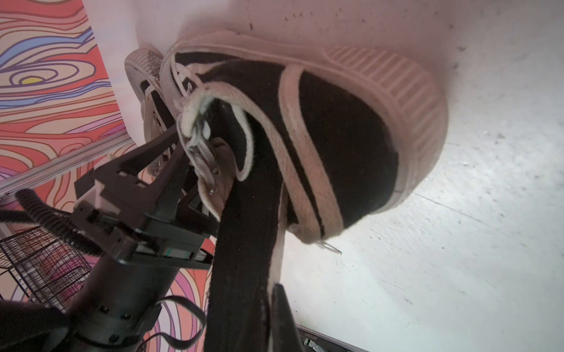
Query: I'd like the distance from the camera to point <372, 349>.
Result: 0.295 meters.
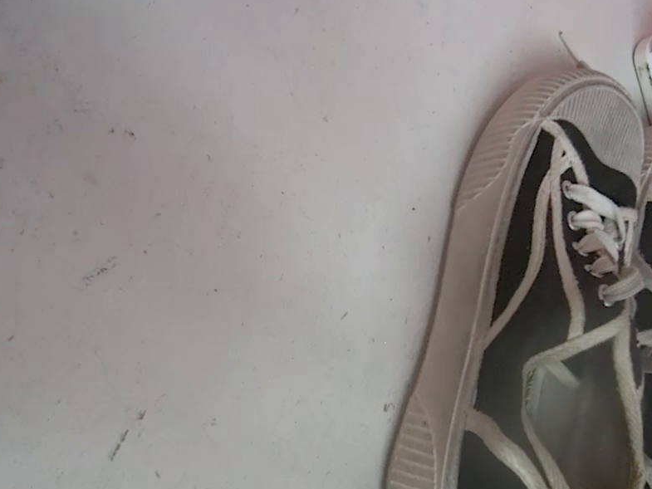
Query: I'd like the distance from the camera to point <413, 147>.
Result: 0.262 meters.
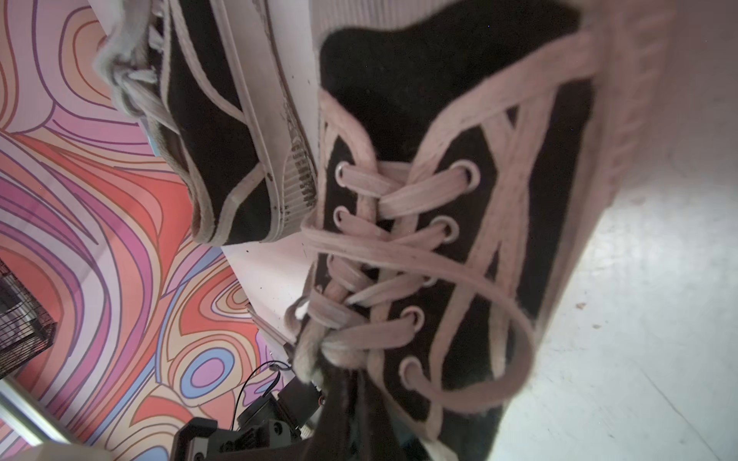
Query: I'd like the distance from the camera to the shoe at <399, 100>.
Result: 0.078 meters.
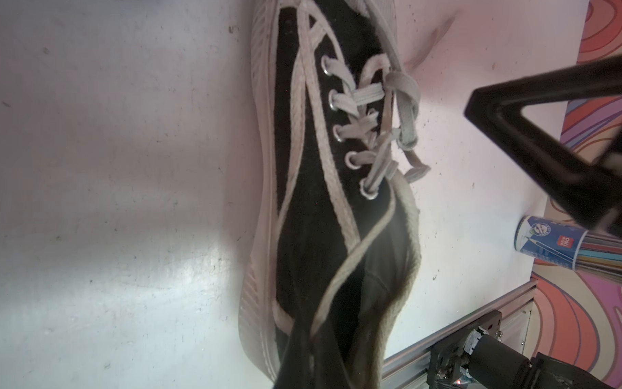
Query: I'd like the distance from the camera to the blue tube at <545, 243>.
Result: 0.369 meters.
